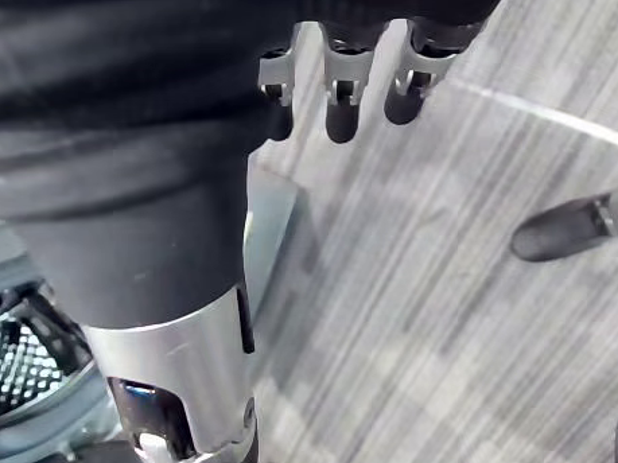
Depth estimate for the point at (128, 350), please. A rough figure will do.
Roughly 6 cm.
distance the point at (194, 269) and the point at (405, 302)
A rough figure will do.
Best guess: 68 cm.
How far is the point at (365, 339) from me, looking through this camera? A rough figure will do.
It's roughly 75 cm from the lens.
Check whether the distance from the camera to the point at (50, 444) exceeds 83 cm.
No.
